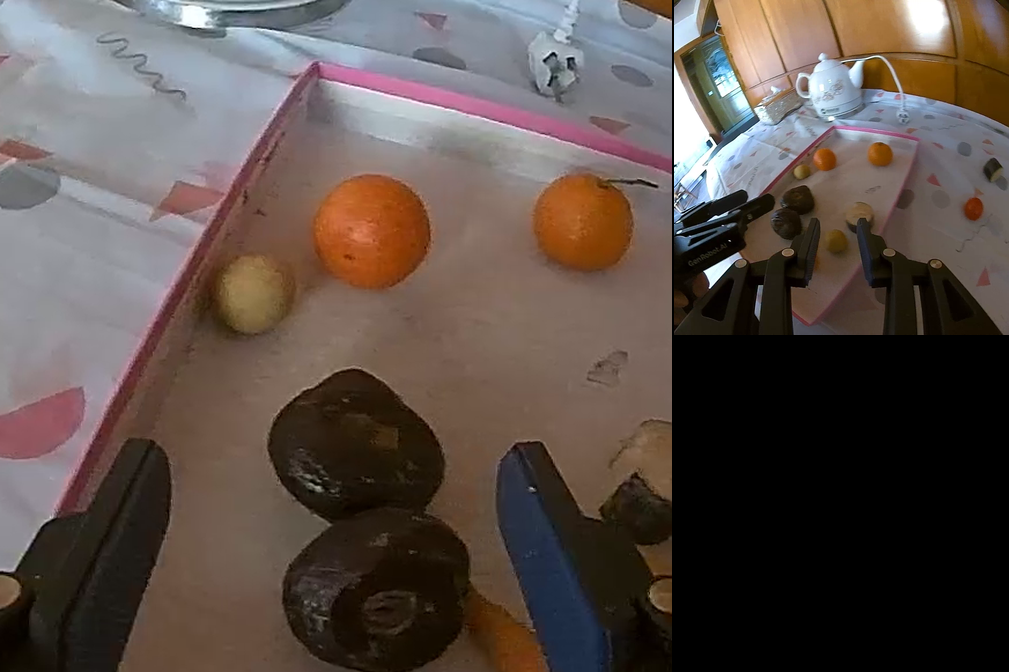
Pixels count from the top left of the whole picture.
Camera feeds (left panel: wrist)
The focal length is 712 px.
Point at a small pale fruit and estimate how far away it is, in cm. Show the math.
Position in the image: (253, 293)
Endpoints: (207, 295), (295, 295)
Span in the image = 295 - 207 = 88 px
Actual span ~ 2.7 cm
Depth = focal length * actual span / span in the image = 712 * 2.7 / 88 = 21.8 cm
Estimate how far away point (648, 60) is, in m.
0.451
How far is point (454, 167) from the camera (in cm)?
31.3
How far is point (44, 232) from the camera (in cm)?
25.5
